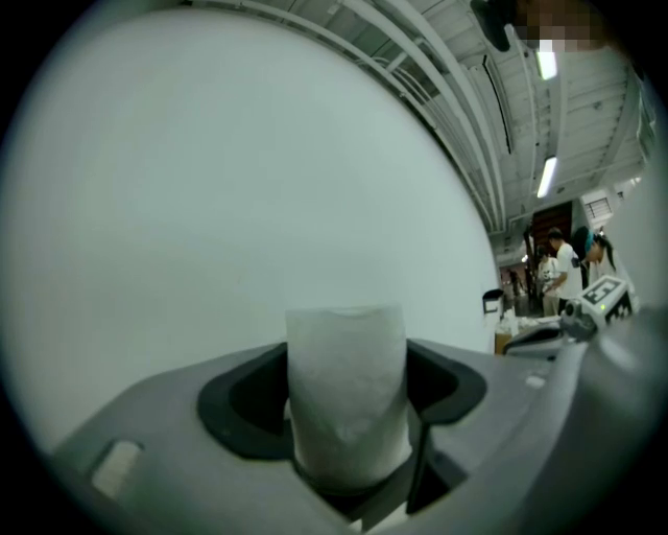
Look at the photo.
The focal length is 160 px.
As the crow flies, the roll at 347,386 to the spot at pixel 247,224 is 16.7 cm.
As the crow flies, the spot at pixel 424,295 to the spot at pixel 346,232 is 24.9 cm.
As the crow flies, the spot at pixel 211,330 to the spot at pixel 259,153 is 21.4 cm.
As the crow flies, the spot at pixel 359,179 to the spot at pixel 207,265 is 27.2 cm.
